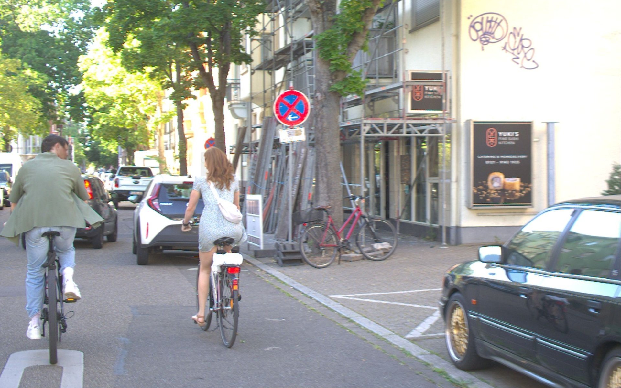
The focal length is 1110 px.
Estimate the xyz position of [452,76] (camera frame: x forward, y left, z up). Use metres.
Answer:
(19.81, -2.58, 2.01)

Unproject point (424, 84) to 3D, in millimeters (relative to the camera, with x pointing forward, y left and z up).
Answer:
(19850, -2079, 1885)

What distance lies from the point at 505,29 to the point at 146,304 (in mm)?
10196

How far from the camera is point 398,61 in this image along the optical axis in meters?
24.4

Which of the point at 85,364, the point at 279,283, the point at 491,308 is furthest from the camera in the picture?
the point at 279,283

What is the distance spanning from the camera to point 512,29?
66.8ft

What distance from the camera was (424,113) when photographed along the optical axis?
2043 centimetres

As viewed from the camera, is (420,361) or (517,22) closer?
(420,361)

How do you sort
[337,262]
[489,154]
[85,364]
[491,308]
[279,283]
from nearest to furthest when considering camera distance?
[491,308], [85,364], [279,283], [337,262], [489,154]

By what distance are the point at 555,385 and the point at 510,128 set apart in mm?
13547

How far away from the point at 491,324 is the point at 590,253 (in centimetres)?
139

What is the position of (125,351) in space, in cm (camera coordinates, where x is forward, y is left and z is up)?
(942, 156, -136)

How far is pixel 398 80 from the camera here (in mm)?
24450

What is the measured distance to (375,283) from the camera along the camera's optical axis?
1535cm

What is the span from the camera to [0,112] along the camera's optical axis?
70798mm

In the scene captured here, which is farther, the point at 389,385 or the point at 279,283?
the point at 279,283

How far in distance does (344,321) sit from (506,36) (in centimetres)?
1002

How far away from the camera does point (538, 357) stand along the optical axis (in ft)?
23.4

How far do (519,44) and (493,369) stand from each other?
12.8m

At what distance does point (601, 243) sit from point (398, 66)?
17.9 metres

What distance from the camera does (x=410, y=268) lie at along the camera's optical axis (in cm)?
1702

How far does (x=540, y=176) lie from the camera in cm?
2038

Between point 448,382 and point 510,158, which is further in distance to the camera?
point 510,158
